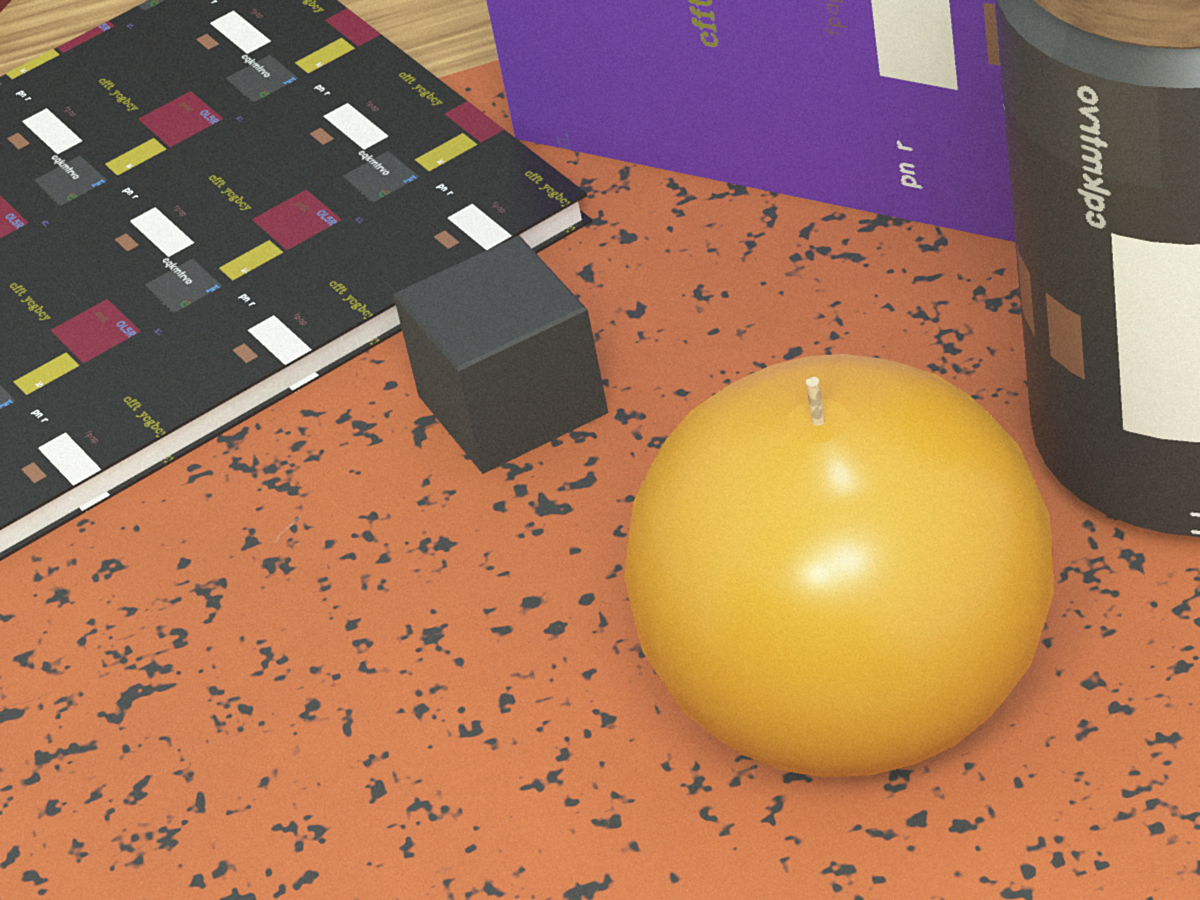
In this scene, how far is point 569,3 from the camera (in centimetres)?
80.5

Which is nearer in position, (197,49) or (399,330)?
(399,330)

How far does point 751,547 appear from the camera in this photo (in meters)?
0.631

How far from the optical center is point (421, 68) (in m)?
0.860

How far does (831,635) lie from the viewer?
2.060 ft

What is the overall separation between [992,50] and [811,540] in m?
0.170

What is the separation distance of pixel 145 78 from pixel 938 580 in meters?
0.327

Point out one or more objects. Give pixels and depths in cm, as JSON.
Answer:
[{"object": "cube", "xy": [502, 353], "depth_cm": 74.1}]

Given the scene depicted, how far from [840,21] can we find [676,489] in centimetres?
16.5

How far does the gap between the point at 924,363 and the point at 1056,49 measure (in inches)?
5.50

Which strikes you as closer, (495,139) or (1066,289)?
(1066,289)

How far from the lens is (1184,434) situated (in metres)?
0.685

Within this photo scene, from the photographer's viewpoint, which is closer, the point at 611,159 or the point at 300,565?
the point at 300,565

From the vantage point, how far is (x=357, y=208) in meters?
0.822

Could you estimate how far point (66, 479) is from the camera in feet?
2.511

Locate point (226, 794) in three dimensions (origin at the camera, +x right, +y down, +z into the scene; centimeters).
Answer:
(-7.7, 7.1, 70.0)

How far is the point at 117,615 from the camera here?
744 mm

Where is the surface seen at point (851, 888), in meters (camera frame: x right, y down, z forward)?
(0.049, 0.085, 0.658)
